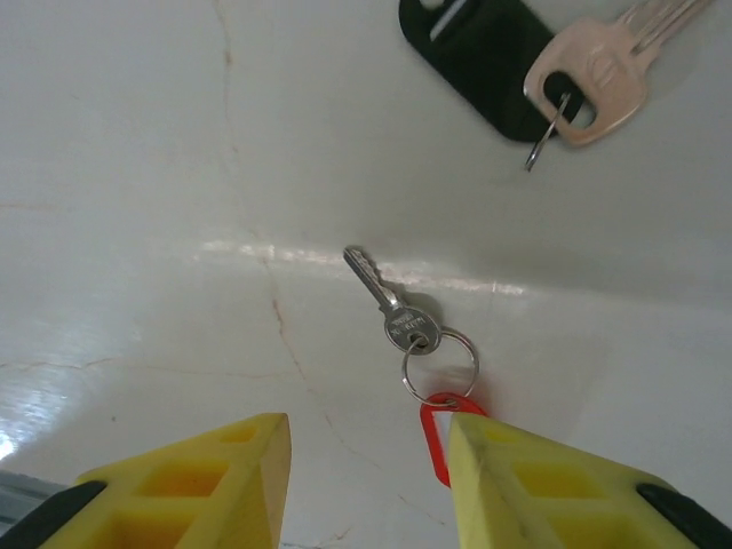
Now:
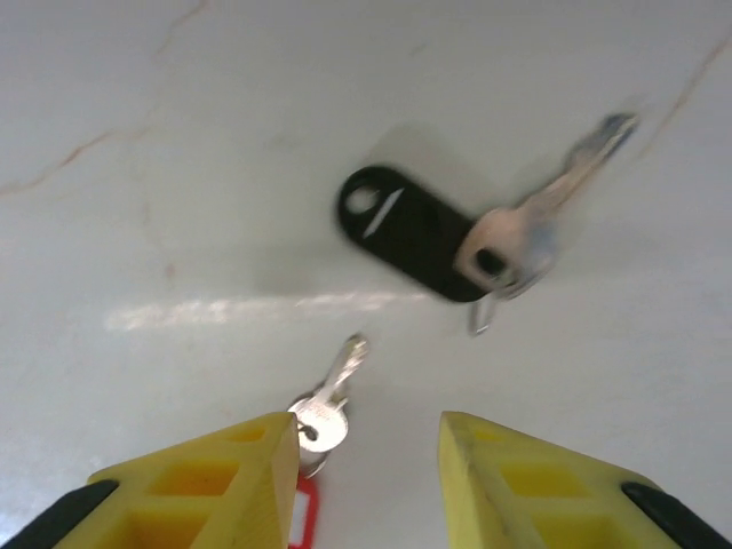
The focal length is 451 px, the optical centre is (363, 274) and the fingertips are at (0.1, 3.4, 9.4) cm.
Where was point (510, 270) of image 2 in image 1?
[586, 106]
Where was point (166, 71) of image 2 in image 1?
out of view
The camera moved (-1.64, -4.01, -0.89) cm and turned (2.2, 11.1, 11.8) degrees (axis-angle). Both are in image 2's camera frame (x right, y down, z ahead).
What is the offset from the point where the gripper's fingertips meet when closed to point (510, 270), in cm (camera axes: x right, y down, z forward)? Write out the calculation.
In image 1: (586, 106)
Lens distortion: small
Corrected for the turn = (586, 106) rotated by (-2.2, -11.1, -11.8) degrees = (451, 105)
Shift in y = 105 - 270 = -165 px
Pixels from centre = 105 - 274 = -169 px
Depth = (focal length * move down - pixels from centre * move ahead) / shift = (451 * (-4.01) - (-169) * (-0.89)) / (-165) = (-1808.51 - 150.41) / (-165) = -1958.92 / (-165) = 11.9 cm
Right of the camera = (x - centre x) * depth / focal length = (510 - 363) * 11.9 / 451 = 3.9 cm
Down from the camera = (y - centre y) * depth / focal length = (270 - 274) * 11.9 / 451 = -0.1 cm
From the fingertips = (right, down, depth) - fingertips = (3.9, -0.1, 11.9) - (0.1, 3.4, 9.4) = (3.8, -3.5, 2.5) cm
Would the fingertips close on that exact spot? no
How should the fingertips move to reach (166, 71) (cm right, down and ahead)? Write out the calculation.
In image 1: out of view, so can't triangulate
Depth by eye: about 9.7 cm
Right of the camera = (x - centre x) * depth / focal length = (166 - 363) * 9.7 / 451 = -4.2 cm
Down from the camera = (y - centre y) * depth / focal length = (71 - 274) * 9.7 / 451 = -4.4 cm
From the fingertips = (right, down, depth) - fingertips = (-4.2, -4.4, 9.7) - (0.1, 3.4, 9.4) = (-4.3, -7.8, 0.3) cm
Would the fingertips close on that exact spot? no
